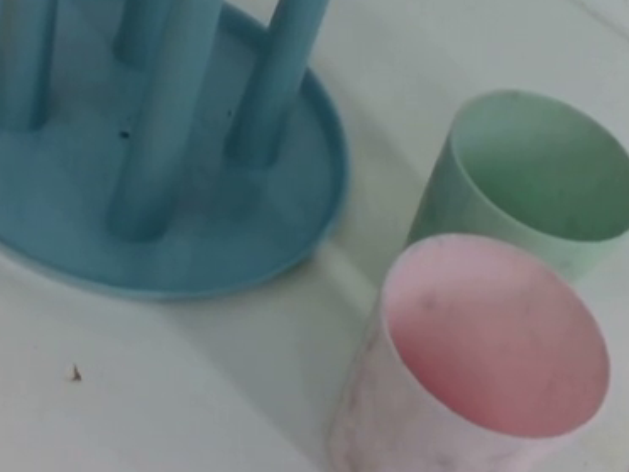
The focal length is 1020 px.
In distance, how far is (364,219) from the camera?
0.459 meters

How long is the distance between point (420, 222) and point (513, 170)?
0.052m

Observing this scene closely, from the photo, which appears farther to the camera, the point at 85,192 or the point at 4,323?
the point at 85,192

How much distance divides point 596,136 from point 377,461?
161 mm

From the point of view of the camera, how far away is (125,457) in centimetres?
34.8

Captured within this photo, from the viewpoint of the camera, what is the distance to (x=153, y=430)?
35.7 cm

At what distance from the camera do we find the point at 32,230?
0.391 m

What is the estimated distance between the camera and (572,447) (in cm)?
41.1

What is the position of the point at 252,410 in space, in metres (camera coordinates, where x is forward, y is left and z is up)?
(0.375, 0.023, -0.064)

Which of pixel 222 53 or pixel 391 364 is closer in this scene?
pixel 391 364

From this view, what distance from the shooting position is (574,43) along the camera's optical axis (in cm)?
60.7

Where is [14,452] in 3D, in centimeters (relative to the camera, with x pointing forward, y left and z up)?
(33.7, 9.9, -7.1)

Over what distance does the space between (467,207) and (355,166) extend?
123 mm

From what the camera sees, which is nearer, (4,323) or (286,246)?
(4,323)

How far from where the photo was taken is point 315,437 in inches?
14.81

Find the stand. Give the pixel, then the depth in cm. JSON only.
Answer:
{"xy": [95, 200], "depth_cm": 41.2}

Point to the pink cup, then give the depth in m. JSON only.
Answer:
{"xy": [474, 378], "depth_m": 0.379}

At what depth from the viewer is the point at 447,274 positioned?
352 millimetres

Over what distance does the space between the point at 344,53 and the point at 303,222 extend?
0.130 meters
